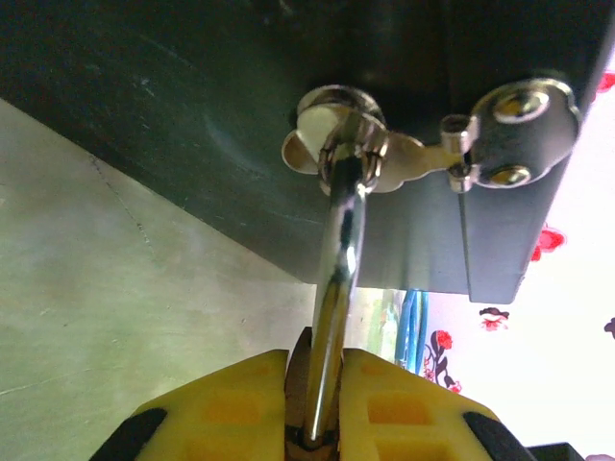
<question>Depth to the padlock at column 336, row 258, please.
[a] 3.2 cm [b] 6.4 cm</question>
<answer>b</answer>
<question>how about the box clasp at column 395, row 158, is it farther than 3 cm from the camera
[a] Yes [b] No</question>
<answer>a</answer>
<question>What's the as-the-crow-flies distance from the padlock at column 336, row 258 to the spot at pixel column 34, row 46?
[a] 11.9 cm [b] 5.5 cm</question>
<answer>b</answer>
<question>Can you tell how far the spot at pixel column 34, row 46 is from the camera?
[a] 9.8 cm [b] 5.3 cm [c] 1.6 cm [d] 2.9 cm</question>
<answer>b</answer>
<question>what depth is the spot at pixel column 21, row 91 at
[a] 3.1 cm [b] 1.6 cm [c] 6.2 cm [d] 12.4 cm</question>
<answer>c</answer>
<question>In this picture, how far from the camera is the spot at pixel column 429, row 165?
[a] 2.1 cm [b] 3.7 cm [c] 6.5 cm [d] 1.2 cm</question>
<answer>c</answer>
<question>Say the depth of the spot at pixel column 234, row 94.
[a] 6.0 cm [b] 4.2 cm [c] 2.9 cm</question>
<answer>a</answer>
